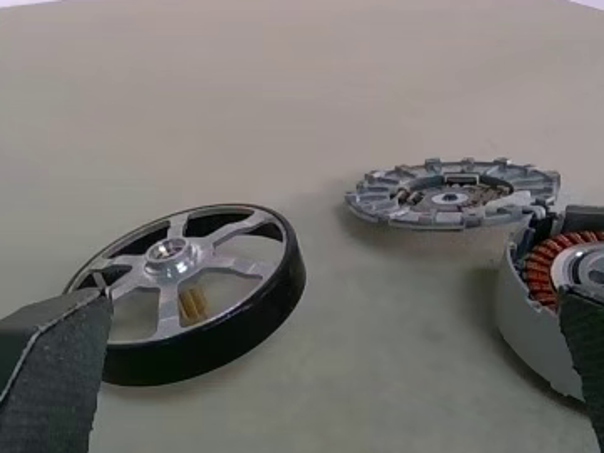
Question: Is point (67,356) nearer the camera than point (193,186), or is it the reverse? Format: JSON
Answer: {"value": "point (67,356)"}

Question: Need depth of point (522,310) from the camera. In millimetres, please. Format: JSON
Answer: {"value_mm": 215}

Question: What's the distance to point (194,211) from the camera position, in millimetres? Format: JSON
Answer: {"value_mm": 250}

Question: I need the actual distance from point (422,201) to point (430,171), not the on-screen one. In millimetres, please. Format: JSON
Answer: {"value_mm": 27}

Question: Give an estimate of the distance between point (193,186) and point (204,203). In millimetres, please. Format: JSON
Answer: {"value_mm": 17}

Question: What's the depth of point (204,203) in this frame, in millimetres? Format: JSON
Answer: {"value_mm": 310}

